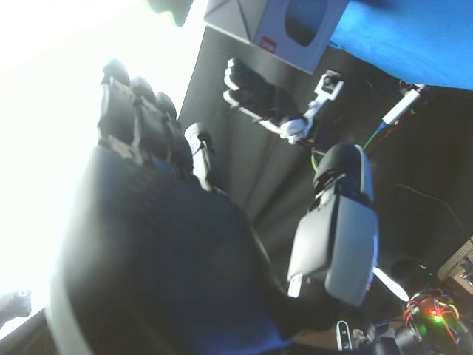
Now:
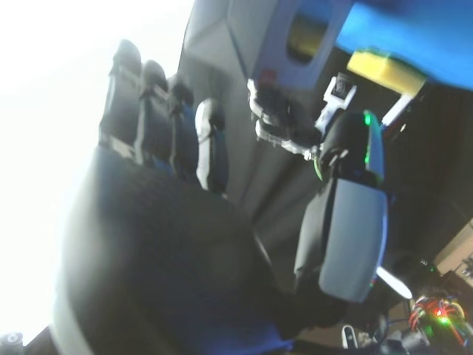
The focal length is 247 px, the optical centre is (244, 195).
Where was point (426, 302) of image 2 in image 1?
[420, 299]
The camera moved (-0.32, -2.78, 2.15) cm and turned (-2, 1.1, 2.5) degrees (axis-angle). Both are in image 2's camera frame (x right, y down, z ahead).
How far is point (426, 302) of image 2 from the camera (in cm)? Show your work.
Same point in image 1: (420, 299)
Lens distortion: too large to triangulate
Depth ≈ 42.7 cm
